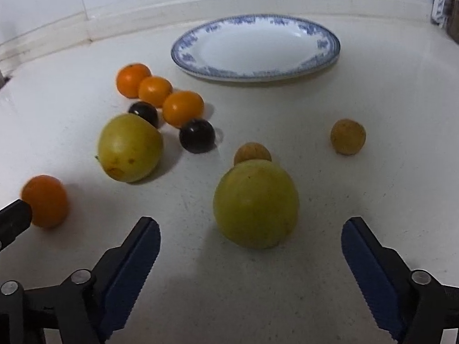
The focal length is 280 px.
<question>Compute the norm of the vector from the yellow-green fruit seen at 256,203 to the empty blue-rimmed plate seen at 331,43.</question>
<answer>27.5 cm</answer>
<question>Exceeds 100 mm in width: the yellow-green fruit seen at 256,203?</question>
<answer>No</answer>
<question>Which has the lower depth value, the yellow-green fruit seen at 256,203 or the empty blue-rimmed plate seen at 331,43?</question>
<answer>Closer: the yellow-green fruit</answer>
